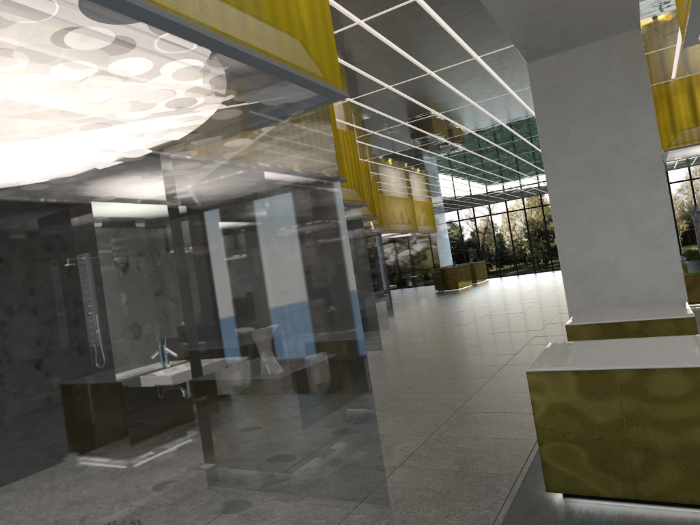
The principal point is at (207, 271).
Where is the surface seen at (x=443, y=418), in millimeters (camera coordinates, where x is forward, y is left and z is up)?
(8140, -3272, -2046)

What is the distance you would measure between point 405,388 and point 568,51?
636 centimetres

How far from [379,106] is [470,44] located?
3.24 meters

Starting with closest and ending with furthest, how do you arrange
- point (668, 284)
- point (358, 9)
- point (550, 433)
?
1. point (550, 433)
2. point (358, 9)
3. point (668, 284)

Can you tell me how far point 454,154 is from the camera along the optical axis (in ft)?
70.2

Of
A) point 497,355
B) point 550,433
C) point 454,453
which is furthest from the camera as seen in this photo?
point 497,355

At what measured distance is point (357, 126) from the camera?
1535 centimetres

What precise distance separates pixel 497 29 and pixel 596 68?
1693 mm

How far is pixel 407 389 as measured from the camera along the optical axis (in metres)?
10.3

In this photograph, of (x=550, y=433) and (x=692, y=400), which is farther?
(x=550, y=433)

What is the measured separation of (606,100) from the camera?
953 centimetres

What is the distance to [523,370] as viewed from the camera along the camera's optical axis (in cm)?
1046

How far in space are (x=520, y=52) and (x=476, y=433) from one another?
6.32 metres

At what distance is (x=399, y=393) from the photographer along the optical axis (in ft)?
33.1

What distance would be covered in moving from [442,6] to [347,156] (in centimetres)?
647

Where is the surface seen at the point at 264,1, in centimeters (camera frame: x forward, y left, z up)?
(456, -45, 212)

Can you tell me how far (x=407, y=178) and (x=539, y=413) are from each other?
874 inches

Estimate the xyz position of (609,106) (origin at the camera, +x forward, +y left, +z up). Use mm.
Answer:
(9512, -6551, 2692)

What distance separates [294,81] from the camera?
193 inches

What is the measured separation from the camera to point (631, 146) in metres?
9.38

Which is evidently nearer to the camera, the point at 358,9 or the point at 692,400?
the point at 692,400

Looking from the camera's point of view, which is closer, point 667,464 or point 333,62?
point 667,464

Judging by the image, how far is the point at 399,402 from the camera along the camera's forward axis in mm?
9427
